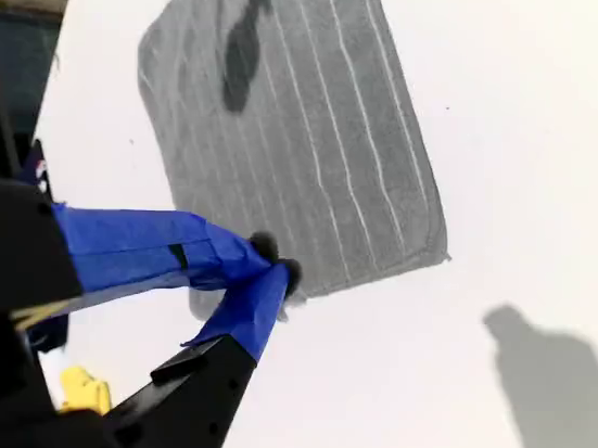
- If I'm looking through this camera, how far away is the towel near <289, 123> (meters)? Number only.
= 0.361
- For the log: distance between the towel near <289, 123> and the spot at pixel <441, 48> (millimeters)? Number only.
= 134
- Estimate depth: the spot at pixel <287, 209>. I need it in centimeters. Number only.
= 36.4
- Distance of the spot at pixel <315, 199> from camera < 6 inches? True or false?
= False.
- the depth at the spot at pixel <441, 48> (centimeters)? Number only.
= 25.8
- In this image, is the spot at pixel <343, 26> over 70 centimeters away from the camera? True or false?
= False.
